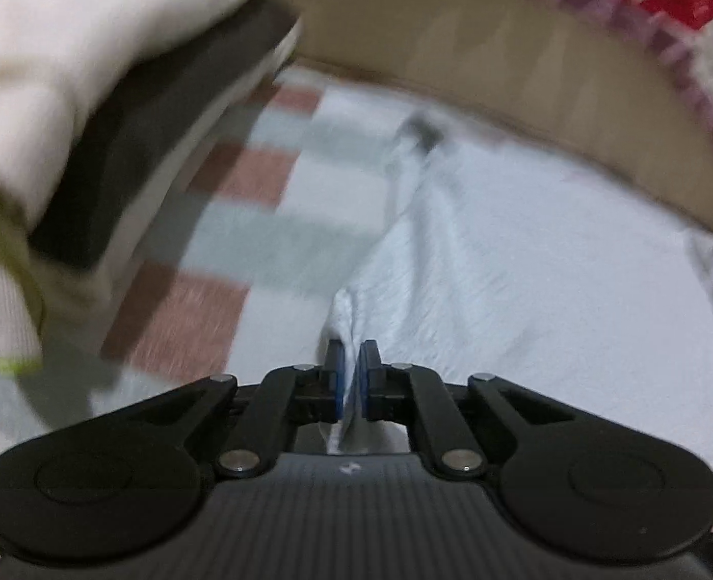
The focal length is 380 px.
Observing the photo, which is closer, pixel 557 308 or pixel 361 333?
pixel 361 333

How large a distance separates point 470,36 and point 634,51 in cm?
21.9

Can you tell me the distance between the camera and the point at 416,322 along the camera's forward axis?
0.209 m

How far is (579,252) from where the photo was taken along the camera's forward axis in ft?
0.993

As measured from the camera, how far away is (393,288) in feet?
0.718

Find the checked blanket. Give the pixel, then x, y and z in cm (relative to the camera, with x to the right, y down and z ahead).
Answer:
(242, 180), at (-7.5, -7.1, 23.7)

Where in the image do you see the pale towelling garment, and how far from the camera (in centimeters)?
(497, 272), 25.3 centimeters

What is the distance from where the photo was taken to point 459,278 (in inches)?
9.40

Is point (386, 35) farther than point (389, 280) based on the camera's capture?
Yes

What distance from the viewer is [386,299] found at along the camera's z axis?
0.694 ft

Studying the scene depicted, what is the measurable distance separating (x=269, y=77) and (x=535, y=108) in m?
0.326

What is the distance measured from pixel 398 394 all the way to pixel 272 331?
3.91 inches

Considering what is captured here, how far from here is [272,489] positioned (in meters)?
0.057

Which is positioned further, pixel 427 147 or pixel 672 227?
pixel 672 227

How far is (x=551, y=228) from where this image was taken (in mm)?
309

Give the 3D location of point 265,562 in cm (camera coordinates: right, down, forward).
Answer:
(-1.2, 3.8, 4.2)

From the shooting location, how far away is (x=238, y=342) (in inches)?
6.99

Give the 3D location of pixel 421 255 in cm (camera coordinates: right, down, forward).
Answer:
(4.1, -2.2, 24.1)

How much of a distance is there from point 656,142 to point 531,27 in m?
0.257
